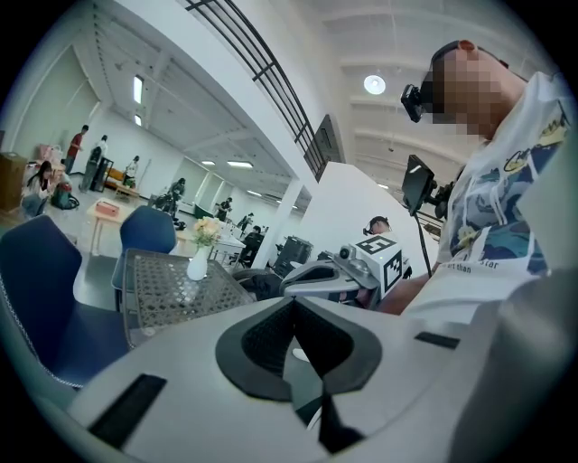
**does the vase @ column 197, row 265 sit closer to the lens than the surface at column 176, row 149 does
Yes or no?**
Yes

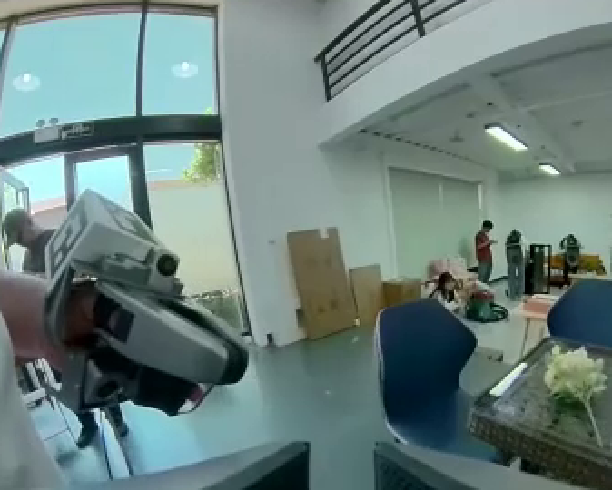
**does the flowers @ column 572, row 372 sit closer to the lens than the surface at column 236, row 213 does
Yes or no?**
Yes

